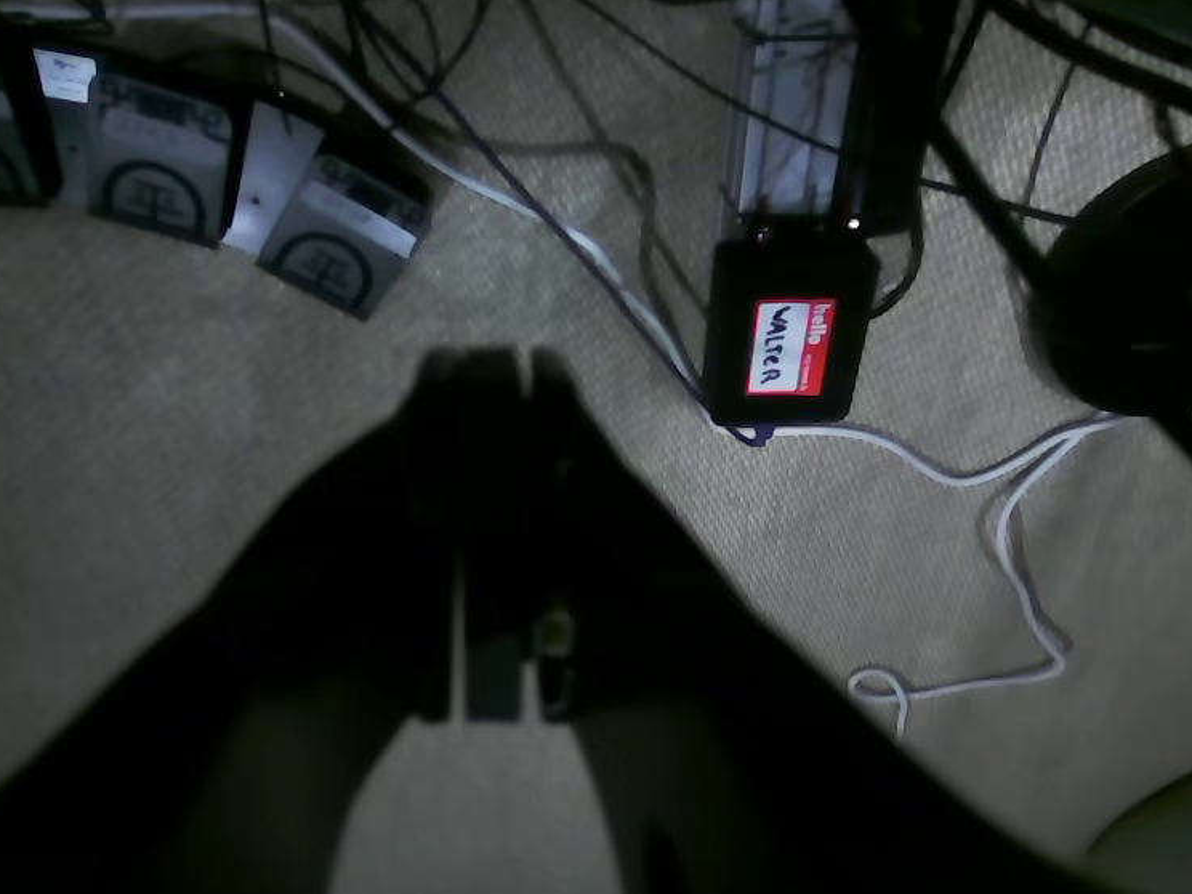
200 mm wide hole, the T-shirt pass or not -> I don't see any T-shirt in this image.
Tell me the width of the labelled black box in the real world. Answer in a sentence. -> Edge to edge, the labelled black box spans 101 mm.
